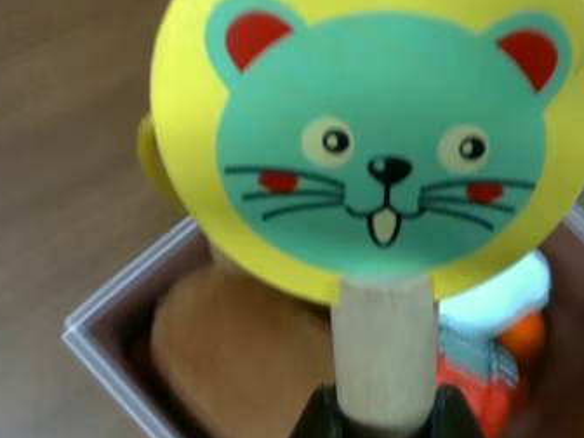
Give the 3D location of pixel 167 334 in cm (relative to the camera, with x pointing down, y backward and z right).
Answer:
(4.7, -24.2, -4.9)

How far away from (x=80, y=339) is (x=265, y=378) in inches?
2.81

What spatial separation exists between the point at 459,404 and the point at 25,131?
33.4cm

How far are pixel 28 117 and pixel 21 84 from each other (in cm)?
2.2

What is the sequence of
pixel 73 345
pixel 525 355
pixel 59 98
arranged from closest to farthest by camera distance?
pixel 73 345 → pixel 525 355 → pixel 59 98

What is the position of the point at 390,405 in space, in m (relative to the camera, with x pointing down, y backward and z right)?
(0.028, -0.083, 0.015)

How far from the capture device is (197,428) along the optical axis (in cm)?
23.2

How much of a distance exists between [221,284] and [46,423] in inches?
5.25

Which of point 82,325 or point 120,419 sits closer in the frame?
point 82,325

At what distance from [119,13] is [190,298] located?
0.703ft

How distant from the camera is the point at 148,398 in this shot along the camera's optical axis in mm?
233

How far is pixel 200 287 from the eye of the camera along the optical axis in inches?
9.98

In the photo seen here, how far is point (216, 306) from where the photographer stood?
24.5cm

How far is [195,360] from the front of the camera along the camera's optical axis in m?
0.23

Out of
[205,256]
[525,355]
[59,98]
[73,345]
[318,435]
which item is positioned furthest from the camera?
[59,98]

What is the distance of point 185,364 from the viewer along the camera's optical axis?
23.4cm

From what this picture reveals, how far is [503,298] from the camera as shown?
0.835ft

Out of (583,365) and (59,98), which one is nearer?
(583,365)

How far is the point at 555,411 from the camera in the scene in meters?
0.28

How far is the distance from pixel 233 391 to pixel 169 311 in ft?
0.15

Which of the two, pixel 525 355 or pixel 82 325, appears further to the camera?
pixel 525 355

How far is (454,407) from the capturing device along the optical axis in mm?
80

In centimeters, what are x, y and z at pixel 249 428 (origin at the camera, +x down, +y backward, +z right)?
(8.2, -22.7, -1.6)
